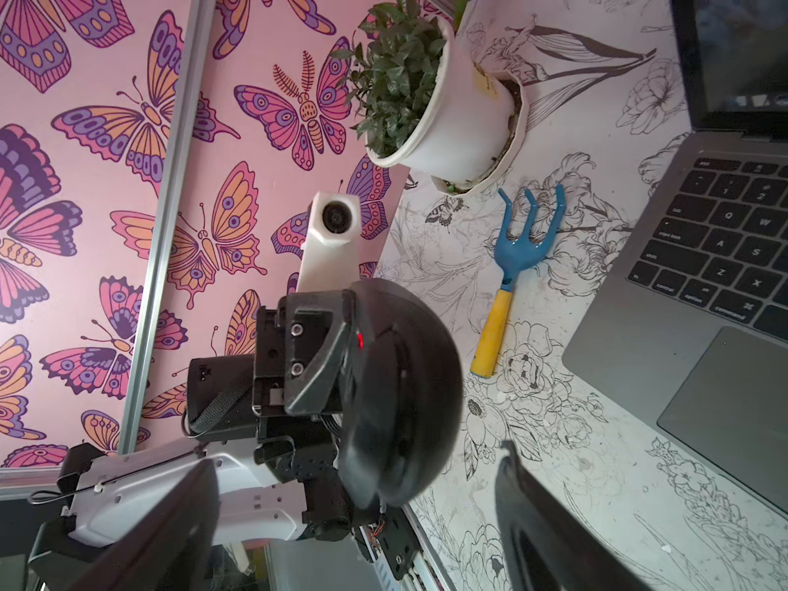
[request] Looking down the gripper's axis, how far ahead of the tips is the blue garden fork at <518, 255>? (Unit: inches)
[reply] Close to 12.1 in.
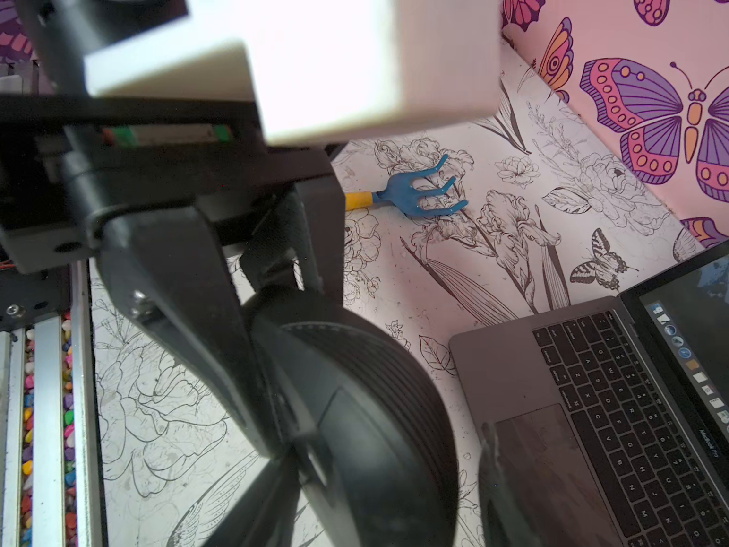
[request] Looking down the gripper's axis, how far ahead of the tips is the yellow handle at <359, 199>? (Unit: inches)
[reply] Close to 12.9 in.
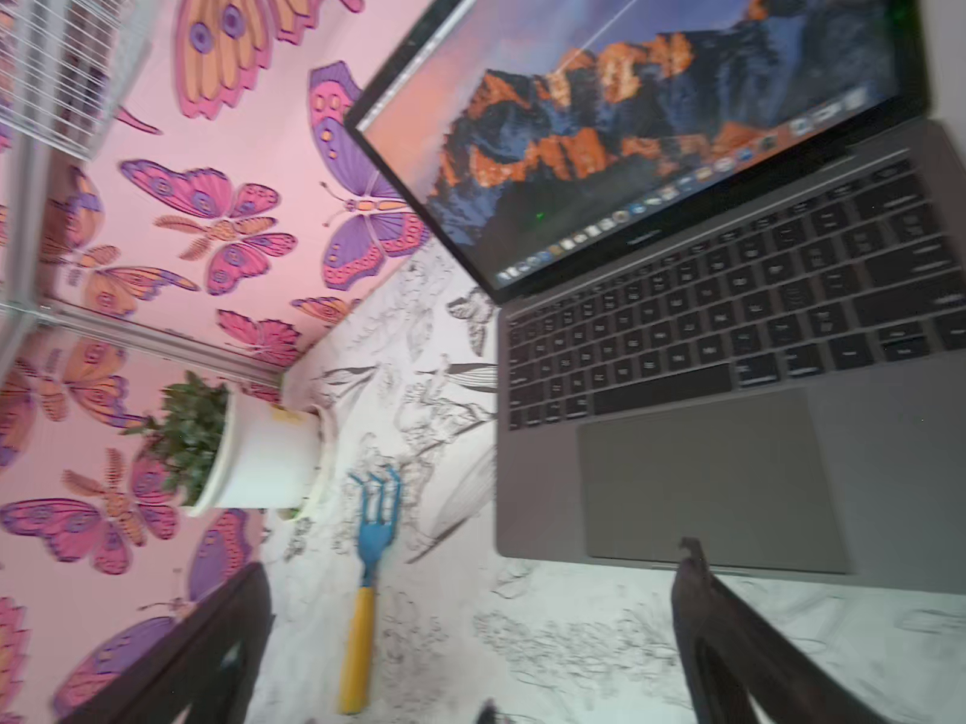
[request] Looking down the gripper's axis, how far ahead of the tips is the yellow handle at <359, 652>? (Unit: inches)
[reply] Close to 7.0 in.
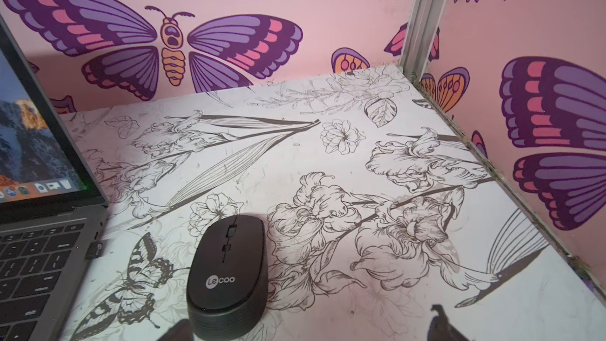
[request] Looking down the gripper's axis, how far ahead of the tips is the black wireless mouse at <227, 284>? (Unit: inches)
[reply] Close to 2.5 in.
